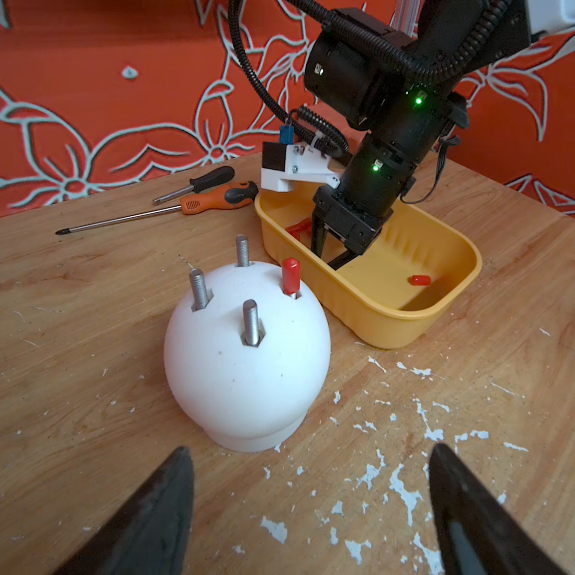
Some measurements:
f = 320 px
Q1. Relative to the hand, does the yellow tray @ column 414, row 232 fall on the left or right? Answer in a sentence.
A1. Compared with the jaws, the yellow tray is off to the right.

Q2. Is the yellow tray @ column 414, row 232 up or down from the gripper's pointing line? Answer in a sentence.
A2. In the tool frame, the vertical direction toward the yellow tray @ column 414, row 232 is down.

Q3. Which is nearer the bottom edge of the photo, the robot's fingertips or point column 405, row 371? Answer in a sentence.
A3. The robot's fingertips are nearer the bottom of the photo than point column 405, row 371.

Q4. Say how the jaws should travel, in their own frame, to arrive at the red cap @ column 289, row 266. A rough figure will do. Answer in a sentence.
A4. To land the fingertips on the red cap @ column 289, row 266, translate the gripper 1 centimeter to the left, 0 centimeters up and 12 centimeters forward.

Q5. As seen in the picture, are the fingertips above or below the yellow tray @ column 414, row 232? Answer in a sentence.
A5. The fingertips appear below the yellow tray @ column 414, row 232 in the picture.

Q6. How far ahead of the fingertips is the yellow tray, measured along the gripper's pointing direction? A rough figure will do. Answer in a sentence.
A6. Along the tool axis, the yellow tray sits beyond the tool tip by 32 centimeters.

